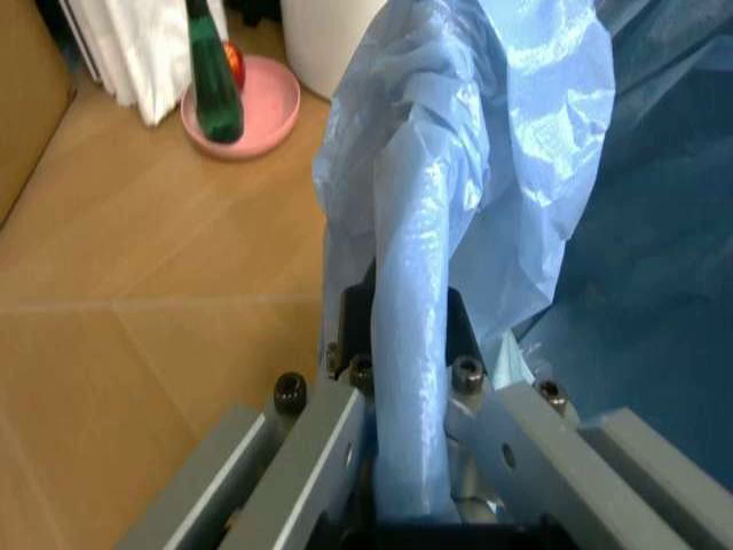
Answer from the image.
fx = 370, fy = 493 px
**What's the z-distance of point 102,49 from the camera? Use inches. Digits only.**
24.1

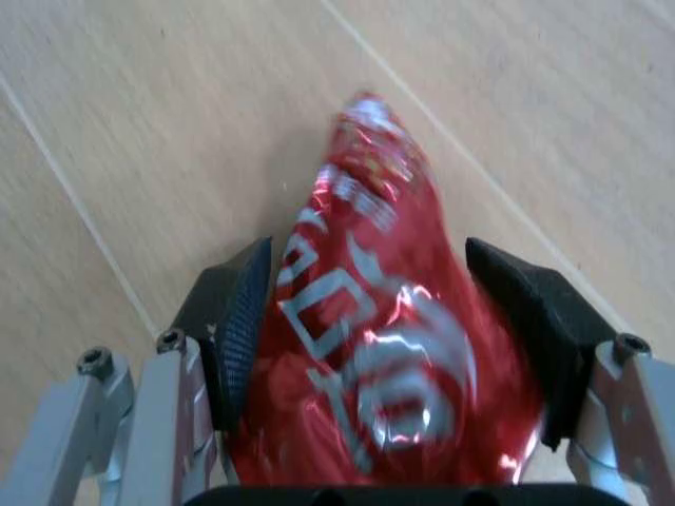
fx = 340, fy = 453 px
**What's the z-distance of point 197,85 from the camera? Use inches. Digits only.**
6.4

